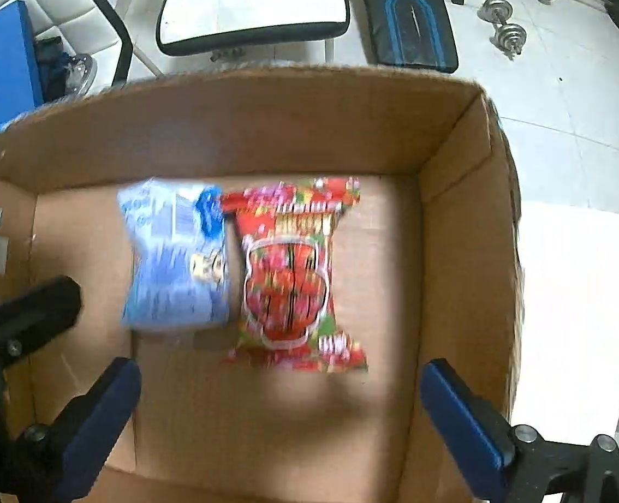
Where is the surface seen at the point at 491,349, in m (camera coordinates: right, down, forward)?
(0.074, 0.038, 0.117)

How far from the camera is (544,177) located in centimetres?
92.8

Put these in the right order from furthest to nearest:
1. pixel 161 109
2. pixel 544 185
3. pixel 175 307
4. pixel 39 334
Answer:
pixel 544 185 → pixel 175 307 → pixel 161 109 → pixel 39 334

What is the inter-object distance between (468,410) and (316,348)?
104mm

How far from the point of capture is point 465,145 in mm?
138

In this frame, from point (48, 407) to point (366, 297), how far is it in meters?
0.280

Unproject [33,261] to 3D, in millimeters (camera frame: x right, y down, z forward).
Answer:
(-233, 5, 216)

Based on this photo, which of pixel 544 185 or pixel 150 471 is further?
pixel 544 185

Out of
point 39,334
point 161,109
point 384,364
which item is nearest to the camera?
point 39,334

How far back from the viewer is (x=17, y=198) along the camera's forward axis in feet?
0.652

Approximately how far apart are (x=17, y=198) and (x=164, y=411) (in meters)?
0.213

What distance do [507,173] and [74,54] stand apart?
2.912 ft

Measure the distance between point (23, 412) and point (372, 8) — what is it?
123.8 cm

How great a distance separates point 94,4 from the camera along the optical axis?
44.6 cm

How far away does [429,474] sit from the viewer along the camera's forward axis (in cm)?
15.0

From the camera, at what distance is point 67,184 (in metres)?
0.213

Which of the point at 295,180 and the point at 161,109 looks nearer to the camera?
the point at 161,109

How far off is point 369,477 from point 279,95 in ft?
0.777

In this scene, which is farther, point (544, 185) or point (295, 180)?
point (544, 185)

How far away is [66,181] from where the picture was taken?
0.677ft

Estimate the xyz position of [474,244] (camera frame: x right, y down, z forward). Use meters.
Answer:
(0.074, -0.004, 0.138)

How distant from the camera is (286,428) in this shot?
20.0cm

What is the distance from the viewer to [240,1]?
57.3cm
